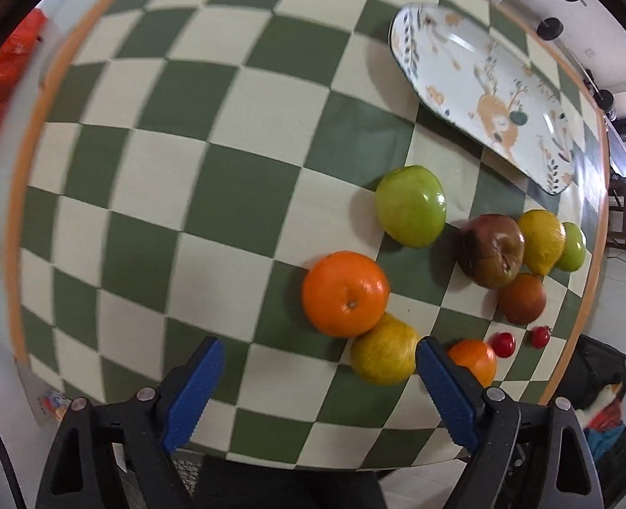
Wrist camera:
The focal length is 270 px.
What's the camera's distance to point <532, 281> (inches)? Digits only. 7.7
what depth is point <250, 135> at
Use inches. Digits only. 7.1
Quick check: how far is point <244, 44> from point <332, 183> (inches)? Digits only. 5.8
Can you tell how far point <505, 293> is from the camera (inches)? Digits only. 8.3
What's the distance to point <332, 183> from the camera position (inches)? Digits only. 7.5
